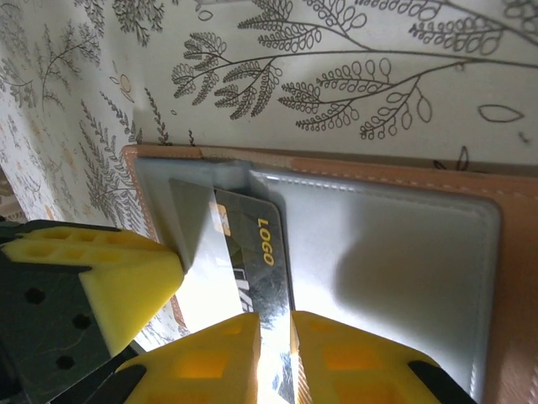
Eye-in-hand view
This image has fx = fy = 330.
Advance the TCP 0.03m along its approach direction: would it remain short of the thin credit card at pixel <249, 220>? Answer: no
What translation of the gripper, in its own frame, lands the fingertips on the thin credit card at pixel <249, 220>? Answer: 0.008m to the left, 0.024m up, 0.019m forward
